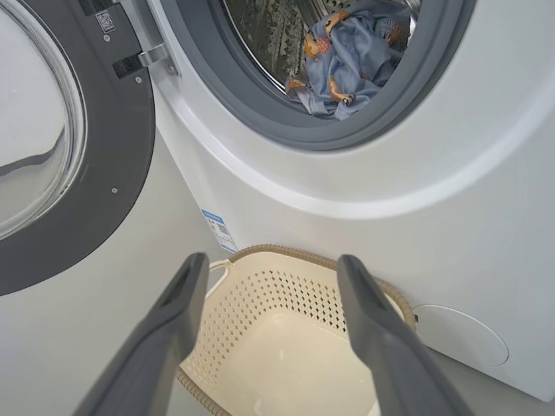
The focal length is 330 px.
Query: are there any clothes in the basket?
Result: no, it's empty
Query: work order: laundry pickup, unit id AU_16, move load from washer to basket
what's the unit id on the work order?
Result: AU_16
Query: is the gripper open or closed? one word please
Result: open
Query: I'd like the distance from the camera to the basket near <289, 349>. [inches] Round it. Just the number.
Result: 20
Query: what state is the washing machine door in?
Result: the washing machine door is open.
